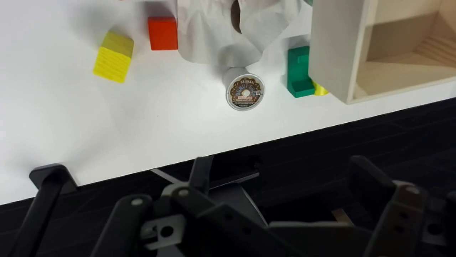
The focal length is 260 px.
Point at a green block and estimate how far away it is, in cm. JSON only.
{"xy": [298, 71], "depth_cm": 34.8}
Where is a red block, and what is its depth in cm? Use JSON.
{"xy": [162, 33], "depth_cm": 26.3}
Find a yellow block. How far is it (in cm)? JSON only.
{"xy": [113, 57], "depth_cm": 23.6}
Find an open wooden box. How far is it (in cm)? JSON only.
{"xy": [334, 50], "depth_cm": 19.4}
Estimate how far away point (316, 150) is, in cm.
145.7
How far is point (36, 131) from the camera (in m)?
0.320
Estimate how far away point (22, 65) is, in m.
0.276
